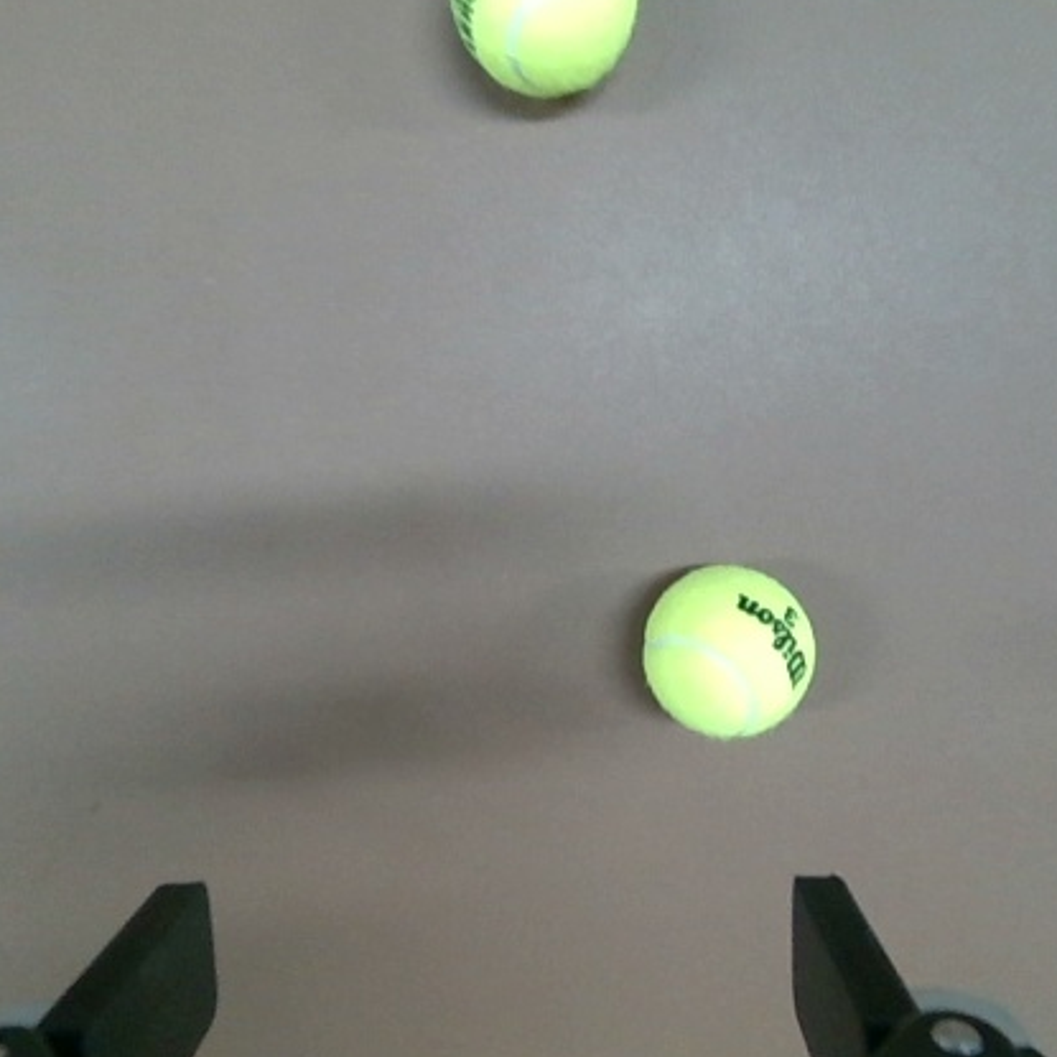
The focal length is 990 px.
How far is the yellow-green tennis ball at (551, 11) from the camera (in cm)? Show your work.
Real size ≈ 6.5 cm
Opposite edges: (452, 11), (635, 11)
Apparent size = 635 - 452 = 183 px
Depth = focal length · real size / apparent size = 990 · 6.5 / 183 = 35.2 cm
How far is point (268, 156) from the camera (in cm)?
39.3
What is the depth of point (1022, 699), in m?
0.432
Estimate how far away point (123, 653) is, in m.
0.423
